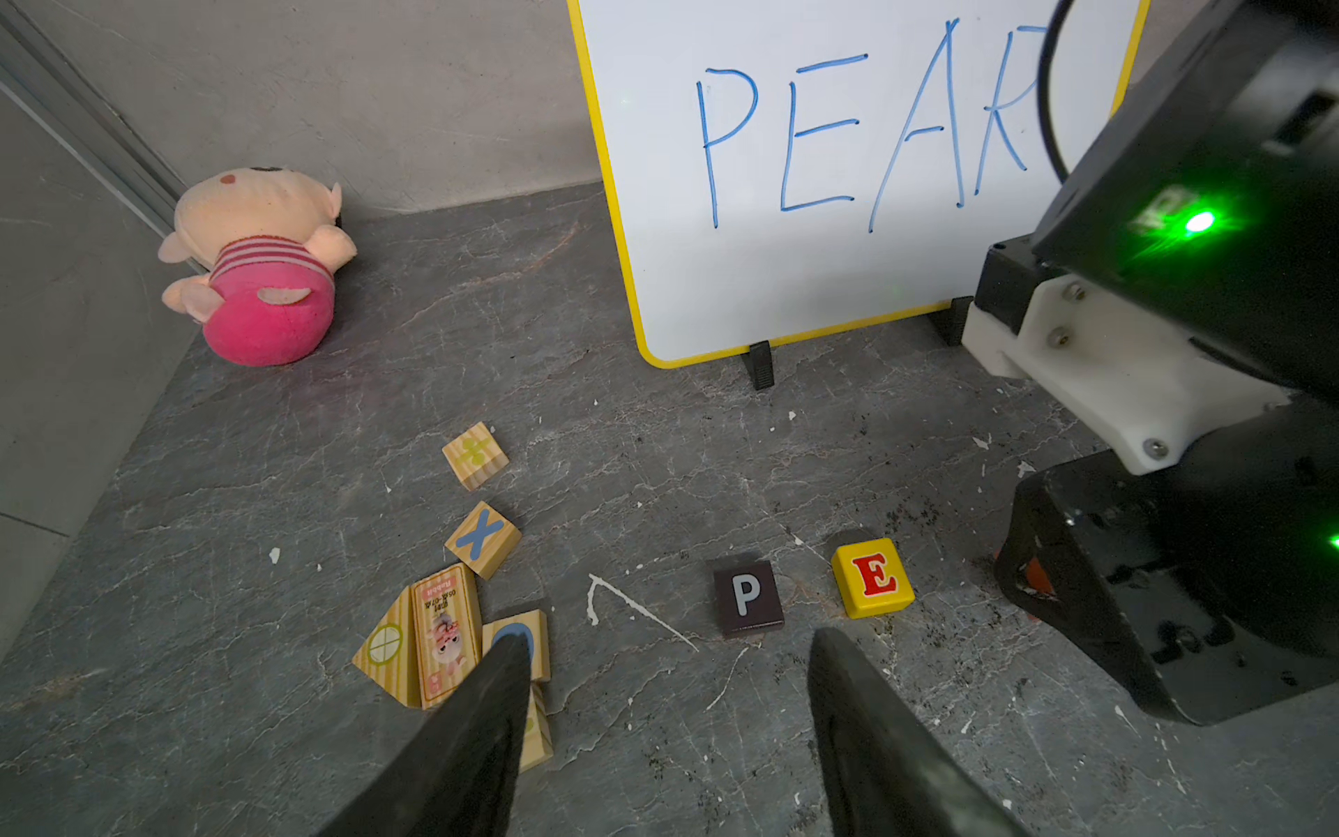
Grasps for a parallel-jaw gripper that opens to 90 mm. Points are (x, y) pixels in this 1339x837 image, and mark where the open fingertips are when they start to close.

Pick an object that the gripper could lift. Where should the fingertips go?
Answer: [[444, 485], [513, 435]]

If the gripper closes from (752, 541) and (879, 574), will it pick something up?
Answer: No

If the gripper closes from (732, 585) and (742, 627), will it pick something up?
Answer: No

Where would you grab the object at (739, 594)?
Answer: [[697, 612], [796, 594]]

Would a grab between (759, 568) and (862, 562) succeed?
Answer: No

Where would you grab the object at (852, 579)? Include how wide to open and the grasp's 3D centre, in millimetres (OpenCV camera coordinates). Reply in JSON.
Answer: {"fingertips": [[816, 589], [917, 575]], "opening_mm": 52, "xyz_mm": [102, 89, 242]}

